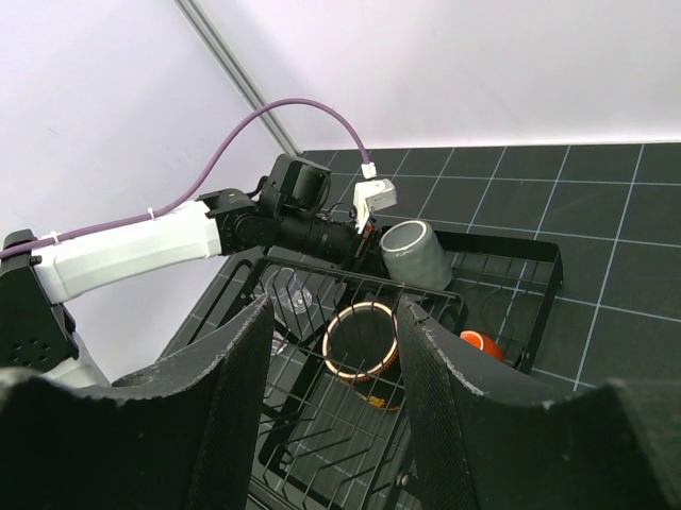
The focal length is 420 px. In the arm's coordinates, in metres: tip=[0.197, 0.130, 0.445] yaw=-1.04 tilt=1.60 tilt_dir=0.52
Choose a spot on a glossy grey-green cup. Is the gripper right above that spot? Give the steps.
Glossy grey-green cup: at (415, 259)
Spot straight below the gripper: below the picture
Error right in the picture ≈ -0.049 m
Error up in the picture ≈ 0.286 m
Picture right, in the arm's axes = (cos(yaw), sin(yaw)) = (cos(-1.04), sin(-1.04)) = (0.506, -0.862)
Picture up, in the arm's axes = (-sin(yaw), cos(yaw)) = (0.862, 0.506)
Move = error right × picture right + error up × picture up = -0.049 × (0.506, -0.862) + 0.286 × (0.862, 0.506) = (0.222, 0.187) m
New position = tip + move = (0.197, 0.130) + (0.222, 0.187) = (0.419, 0.317) m
Length of the move = √(0.222² + 0.187²) = 0.290 m
Lined up (within 0.02 m)? 0.290 ≥ 0.02, so no
